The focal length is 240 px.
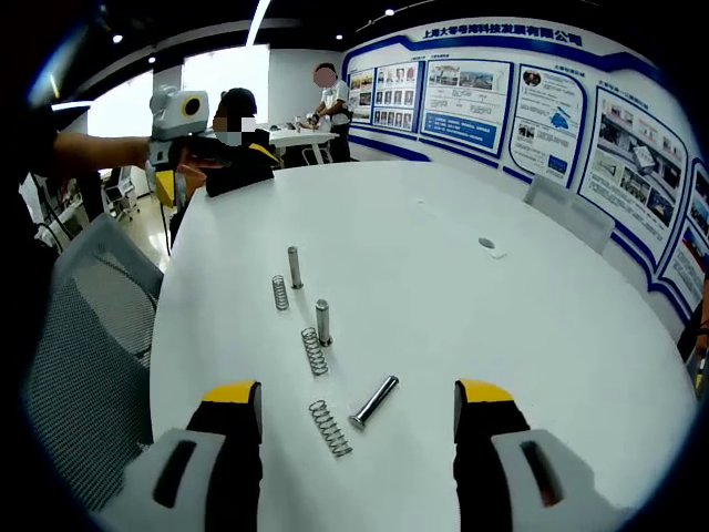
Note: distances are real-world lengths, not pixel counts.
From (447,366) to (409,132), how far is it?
3.273 m

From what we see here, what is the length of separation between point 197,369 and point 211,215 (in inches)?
16.65

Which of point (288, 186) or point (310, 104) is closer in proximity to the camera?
point (288, 186)

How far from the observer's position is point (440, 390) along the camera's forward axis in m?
0.197

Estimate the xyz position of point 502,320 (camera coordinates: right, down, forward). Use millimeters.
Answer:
(196, 64, 271)

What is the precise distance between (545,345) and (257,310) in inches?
15.18

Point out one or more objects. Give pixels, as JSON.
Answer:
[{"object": "mesh chair", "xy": [94, 321]}]

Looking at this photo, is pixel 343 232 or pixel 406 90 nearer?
pixel 343 232

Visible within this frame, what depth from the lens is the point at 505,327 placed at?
26.2 centimetres

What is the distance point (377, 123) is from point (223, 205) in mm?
3602

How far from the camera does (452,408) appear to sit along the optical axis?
18.1 centimetres

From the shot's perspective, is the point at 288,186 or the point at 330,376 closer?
the point at 330,376

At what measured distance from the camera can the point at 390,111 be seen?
112.30 inches

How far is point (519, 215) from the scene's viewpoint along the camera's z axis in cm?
62.6

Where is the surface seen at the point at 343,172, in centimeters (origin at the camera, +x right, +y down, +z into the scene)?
(-5.2, -35.9, 77.1)

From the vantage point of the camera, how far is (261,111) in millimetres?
3416

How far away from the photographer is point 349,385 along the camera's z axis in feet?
0.659

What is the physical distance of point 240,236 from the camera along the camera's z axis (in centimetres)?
39.8
